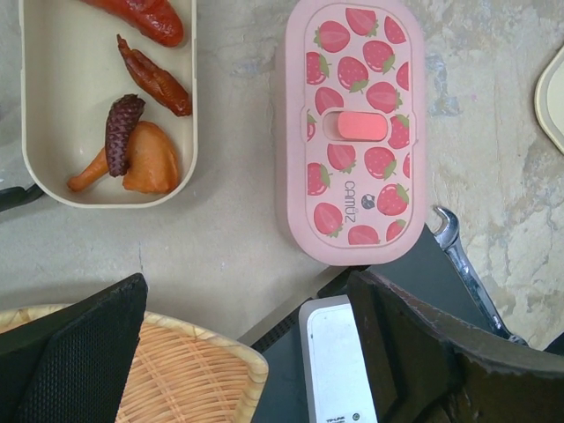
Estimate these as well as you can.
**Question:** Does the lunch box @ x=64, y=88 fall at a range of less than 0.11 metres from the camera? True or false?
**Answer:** False.

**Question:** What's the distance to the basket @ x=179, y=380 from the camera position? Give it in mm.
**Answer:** Around 257 millimetres.

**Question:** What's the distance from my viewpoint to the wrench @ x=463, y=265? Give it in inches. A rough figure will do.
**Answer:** Around 13 inches.

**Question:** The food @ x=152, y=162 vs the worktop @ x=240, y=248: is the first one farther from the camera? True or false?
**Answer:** False.

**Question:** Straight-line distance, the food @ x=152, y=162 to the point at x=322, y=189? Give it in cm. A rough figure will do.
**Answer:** Around 11 centimetres.

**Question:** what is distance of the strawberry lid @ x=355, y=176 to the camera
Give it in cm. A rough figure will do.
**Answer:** Around 26 centimetres.

